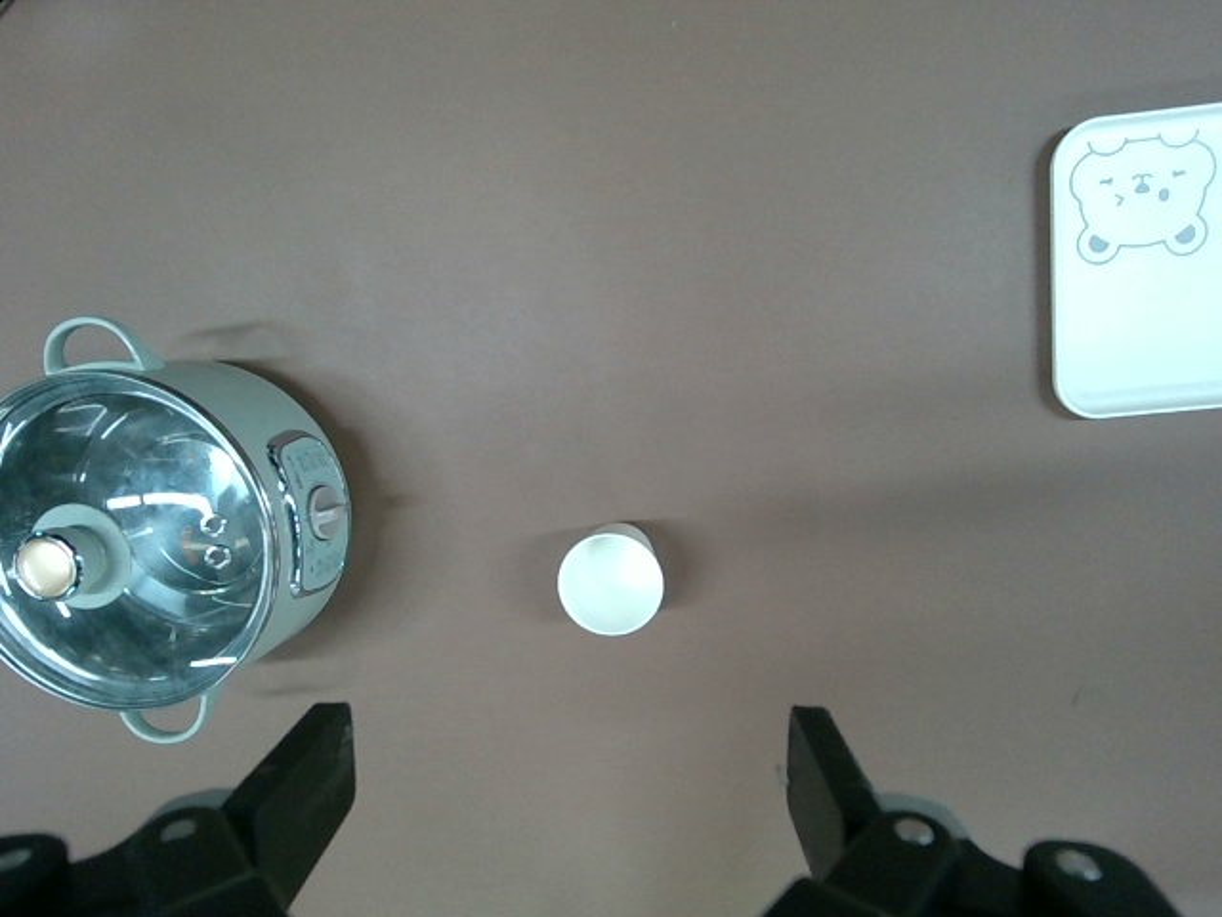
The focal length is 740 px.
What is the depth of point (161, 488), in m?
0.543
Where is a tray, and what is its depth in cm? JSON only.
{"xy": [1146, 308], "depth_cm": 56.1}
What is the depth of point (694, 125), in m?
0.569
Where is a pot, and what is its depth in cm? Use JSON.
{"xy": [153, 528], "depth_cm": 54.9}
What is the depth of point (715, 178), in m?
0.573
